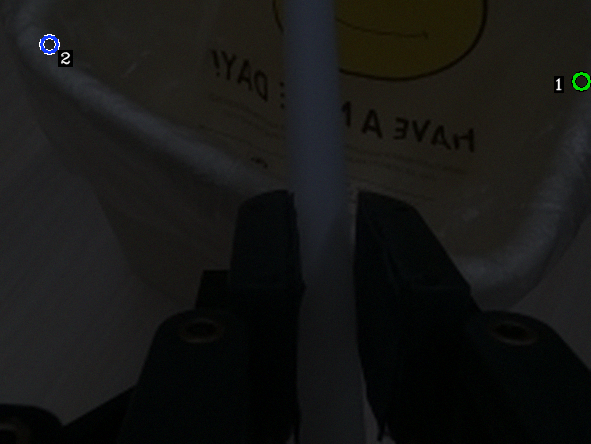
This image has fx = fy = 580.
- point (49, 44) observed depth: 6 in.
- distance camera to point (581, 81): 7 in.
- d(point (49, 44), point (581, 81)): 6 in.
